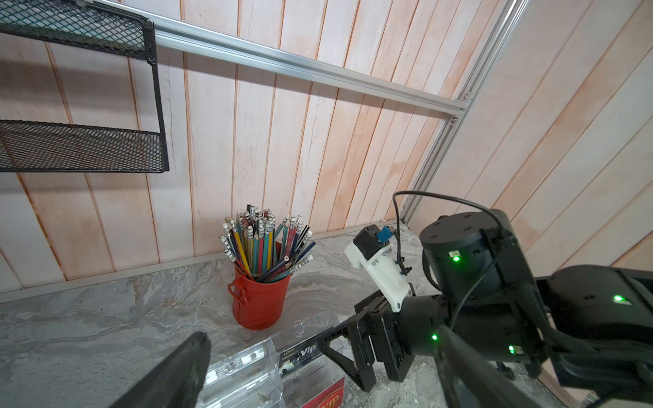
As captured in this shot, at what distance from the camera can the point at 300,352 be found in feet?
1.012

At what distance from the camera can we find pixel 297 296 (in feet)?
1.551

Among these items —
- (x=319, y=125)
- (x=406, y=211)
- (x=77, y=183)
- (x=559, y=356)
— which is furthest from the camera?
(x=406, y=211)

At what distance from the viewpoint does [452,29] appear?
0.535 meters

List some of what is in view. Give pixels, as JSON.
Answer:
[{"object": "red VIP card", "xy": [328, 397]}]

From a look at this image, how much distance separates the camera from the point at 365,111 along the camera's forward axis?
0.548m

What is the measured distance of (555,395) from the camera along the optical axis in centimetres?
44.1

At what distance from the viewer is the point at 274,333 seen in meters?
0.402

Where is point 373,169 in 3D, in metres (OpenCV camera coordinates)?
(0.156, -0.113, 0.669)

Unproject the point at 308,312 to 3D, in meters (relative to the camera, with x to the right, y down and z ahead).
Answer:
(-0.022, 0.188, 0.451)

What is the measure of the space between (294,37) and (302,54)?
0.027 metres

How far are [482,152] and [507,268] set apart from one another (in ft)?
1.998

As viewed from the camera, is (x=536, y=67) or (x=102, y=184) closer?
(x=102, y=184)

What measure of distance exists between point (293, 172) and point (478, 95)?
22.47 inches

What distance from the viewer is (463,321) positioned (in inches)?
8.35

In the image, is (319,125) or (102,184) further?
(319,125)

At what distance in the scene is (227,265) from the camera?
489mm

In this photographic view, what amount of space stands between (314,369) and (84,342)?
0.338 metres
